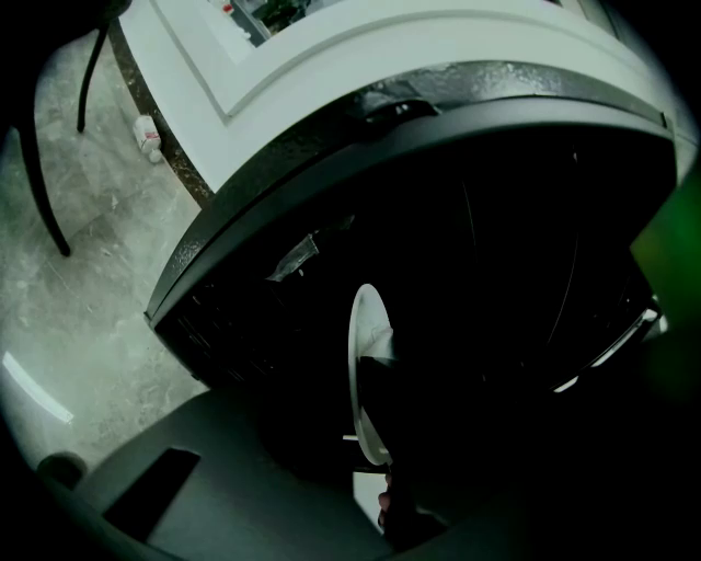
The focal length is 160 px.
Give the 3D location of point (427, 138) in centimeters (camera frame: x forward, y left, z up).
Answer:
(4.7, -2.7, 5.2)

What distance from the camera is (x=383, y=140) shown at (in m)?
0.05

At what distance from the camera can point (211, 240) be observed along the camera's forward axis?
0.08 m

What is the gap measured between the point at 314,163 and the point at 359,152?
0.02 metres

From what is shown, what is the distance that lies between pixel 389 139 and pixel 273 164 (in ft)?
0.16

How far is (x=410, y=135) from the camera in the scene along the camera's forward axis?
47 mm

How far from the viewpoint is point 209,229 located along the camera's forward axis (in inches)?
2.98

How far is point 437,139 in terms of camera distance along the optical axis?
4.6 cm

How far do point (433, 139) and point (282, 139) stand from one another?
0.06m

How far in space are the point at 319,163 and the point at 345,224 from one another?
0.10m

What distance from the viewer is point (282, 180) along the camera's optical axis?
6.1 centimetres

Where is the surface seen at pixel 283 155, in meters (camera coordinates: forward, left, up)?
(0.055, 0.029, 0.051)

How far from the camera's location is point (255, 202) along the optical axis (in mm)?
66

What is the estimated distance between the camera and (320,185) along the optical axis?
0.06 meters

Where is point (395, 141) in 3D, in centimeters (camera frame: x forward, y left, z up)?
(4.9, -1.5, 5.1)

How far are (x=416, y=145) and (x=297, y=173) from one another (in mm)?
48

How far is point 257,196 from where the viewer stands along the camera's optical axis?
2.56 inches
